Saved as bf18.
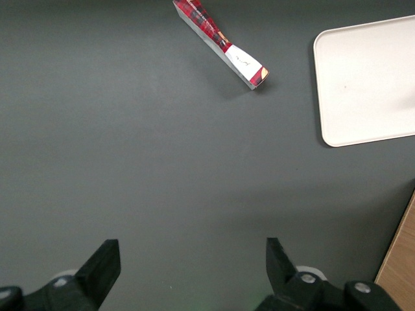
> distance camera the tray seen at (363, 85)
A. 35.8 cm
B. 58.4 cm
B
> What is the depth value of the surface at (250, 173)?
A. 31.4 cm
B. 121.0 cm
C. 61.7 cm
C
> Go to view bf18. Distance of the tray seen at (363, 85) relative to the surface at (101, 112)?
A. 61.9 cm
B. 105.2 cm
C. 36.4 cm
A
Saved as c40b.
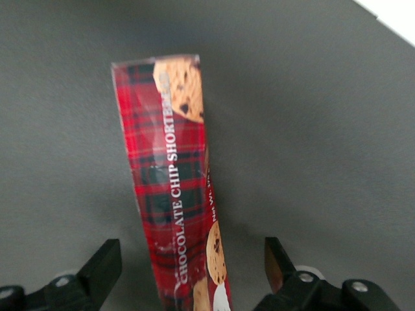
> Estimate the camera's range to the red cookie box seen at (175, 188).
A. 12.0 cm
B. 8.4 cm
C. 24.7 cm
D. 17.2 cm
A
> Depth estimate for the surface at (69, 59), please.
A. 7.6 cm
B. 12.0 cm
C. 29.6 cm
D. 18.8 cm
D
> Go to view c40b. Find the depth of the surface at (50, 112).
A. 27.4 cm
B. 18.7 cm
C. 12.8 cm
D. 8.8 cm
B
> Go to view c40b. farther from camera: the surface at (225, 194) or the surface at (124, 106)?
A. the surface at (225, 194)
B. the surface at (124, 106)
A
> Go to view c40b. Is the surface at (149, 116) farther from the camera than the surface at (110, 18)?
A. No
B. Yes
A
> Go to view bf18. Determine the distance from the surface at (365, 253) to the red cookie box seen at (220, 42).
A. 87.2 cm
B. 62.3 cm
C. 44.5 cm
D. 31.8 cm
B
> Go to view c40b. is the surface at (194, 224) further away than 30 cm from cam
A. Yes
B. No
B
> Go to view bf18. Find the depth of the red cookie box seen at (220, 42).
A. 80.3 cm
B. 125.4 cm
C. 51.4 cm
C
